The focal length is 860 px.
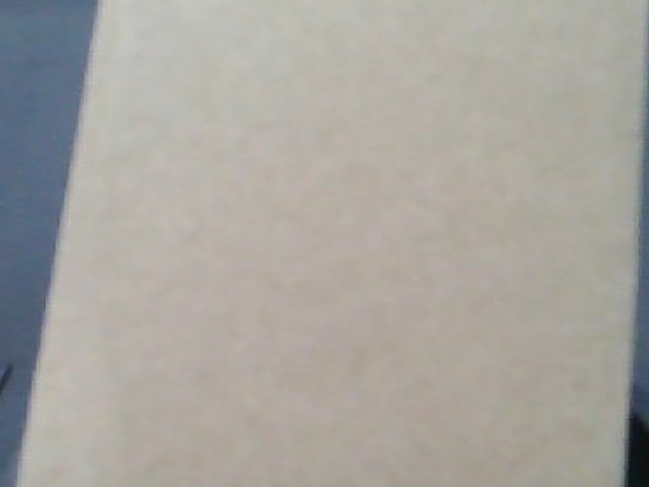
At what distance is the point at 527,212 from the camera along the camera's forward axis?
0.271 ft

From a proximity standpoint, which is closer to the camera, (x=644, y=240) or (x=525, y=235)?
(x=525, y=235)

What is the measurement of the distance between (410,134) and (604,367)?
0.028 m

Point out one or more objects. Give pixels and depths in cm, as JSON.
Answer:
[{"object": "cardboard box", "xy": [373, 141], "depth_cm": 8.2}]

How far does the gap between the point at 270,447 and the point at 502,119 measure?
0.123 feet

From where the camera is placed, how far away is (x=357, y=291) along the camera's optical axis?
0.082m

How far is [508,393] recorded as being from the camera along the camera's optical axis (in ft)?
0.265

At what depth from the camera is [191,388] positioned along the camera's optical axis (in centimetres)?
8.1

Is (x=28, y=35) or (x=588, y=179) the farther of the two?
(x=28, y=35)

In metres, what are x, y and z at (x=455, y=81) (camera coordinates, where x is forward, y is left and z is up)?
(0.083, -0.013, 0.016)

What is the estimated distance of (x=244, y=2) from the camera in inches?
3.32

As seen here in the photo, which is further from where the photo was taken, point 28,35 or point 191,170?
point 28,35

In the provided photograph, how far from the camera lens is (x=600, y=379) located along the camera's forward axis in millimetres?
82

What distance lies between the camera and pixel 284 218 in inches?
3.24

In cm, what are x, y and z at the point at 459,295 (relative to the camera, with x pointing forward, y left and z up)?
(8.1, -1.2, -0.5)

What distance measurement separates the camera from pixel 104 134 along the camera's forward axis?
0.274 ft

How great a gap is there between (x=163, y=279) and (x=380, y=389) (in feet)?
0.075
